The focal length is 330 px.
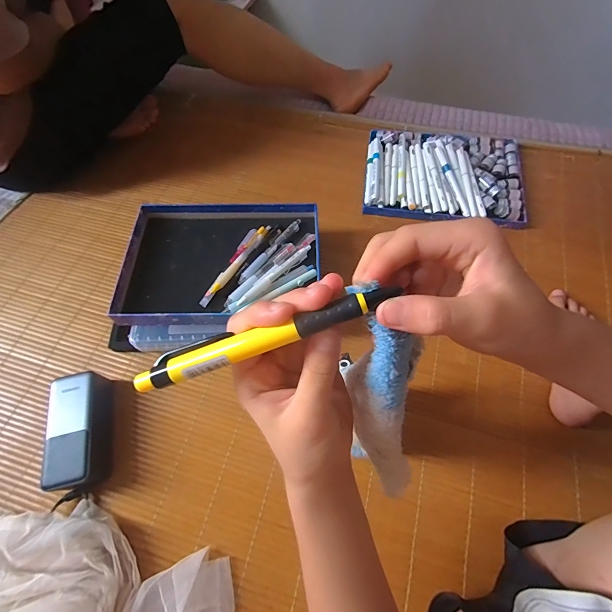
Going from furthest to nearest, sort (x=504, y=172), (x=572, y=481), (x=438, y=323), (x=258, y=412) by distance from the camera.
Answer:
1. (x=504, y=172)
2. (x=572, y=481)
3. (x=258, y=412)
4. (x=438, y=323)

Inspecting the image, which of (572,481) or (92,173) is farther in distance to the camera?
(92,173)

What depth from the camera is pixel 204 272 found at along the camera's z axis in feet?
1.568

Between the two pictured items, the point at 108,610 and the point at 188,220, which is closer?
the point at 108,610

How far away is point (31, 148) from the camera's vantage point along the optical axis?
653mm

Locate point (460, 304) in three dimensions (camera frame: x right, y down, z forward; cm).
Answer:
(6.3, -0.1, 13.4)

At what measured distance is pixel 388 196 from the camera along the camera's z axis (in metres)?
0.576

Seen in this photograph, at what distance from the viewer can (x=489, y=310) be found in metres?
0.136

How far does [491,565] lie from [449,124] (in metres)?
0.728

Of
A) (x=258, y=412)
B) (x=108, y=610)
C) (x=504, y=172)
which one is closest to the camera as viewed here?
(x=258, y=412)

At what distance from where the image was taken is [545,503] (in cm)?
38.7

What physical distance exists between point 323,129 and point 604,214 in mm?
534

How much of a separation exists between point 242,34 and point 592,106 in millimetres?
950

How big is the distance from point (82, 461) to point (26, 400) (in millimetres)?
162

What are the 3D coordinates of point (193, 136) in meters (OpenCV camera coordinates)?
(-0.234, -0.356, 0.690)

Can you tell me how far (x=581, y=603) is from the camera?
240 millimetres

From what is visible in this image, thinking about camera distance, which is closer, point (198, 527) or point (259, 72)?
point (198, 527)

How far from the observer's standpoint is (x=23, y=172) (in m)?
0.653

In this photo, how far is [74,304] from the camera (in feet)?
1.690

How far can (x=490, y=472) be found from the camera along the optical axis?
40.6 cm

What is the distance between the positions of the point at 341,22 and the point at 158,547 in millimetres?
1641

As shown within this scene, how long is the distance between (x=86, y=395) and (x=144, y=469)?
117 mm

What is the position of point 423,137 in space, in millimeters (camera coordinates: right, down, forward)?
(226, -324, 630)
